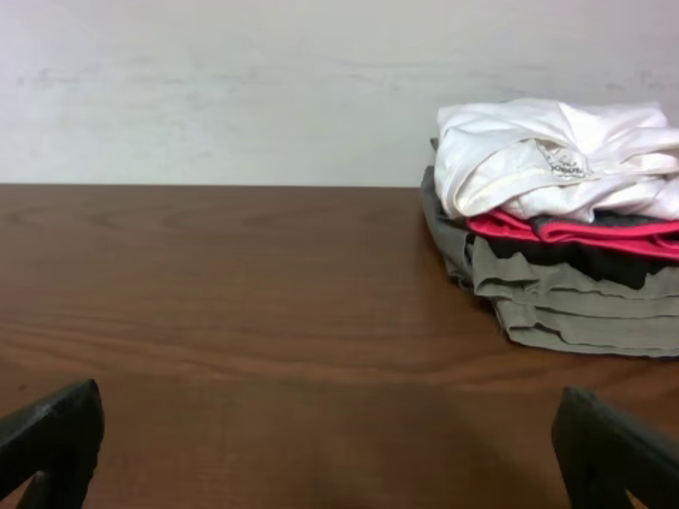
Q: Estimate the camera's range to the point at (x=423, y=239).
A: About 49.4 centimeters.
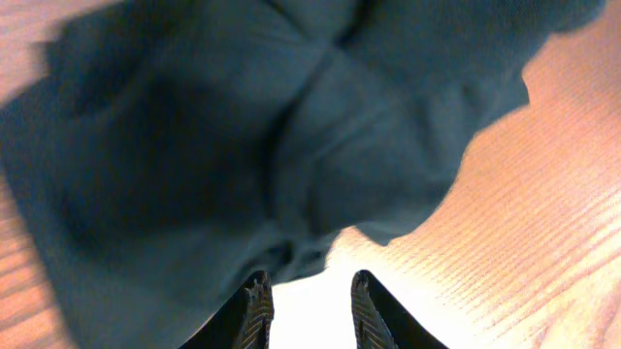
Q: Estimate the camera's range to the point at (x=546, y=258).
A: About 22.8 centimeters.
